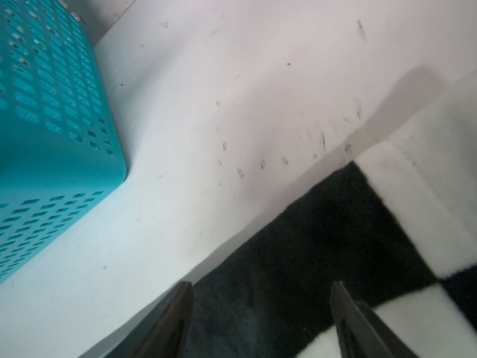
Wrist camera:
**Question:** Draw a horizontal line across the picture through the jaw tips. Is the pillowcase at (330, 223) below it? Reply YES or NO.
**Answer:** NO.

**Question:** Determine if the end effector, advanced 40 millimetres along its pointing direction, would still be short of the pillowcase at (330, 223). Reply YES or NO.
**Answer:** NO

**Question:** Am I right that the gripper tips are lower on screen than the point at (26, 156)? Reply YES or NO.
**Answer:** YES.

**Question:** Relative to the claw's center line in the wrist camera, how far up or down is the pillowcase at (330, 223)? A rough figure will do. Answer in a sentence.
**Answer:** Shift 17 millimetres up to line up.

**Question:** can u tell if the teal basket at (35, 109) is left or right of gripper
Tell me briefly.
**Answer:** Should be left.

